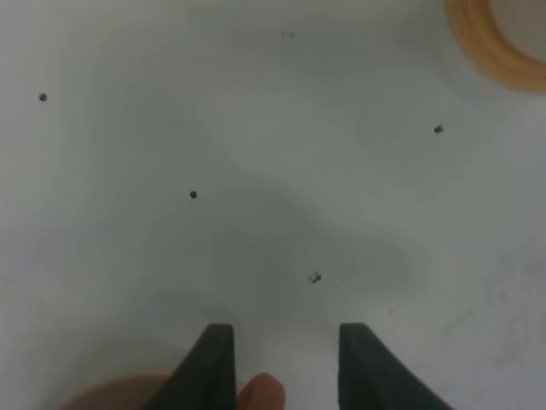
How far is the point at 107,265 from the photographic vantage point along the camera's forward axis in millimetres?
189

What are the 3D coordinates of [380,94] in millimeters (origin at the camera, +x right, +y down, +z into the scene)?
(38, -38, 181)

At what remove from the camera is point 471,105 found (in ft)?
0.589

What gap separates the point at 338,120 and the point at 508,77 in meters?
0.058

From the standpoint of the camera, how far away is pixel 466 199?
7.15 inches

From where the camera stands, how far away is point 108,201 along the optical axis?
188 millimetres

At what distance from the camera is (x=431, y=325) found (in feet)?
0.606

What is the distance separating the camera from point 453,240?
0.599 ft

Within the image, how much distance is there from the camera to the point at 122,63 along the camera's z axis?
18.5 cm

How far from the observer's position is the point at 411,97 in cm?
18.0

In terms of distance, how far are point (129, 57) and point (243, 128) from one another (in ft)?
0.155

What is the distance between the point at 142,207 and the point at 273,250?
0.163 ft

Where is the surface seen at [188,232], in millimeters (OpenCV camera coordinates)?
(-30, 11, 187)

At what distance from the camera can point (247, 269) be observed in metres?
0.187

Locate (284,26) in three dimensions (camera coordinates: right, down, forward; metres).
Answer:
(0.005, -0.061, 0.180)

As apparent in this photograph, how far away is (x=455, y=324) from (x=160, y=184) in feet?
0.380

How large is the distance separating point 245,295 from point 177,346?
31 millimetres

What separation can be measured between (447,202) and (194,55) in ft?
0.336
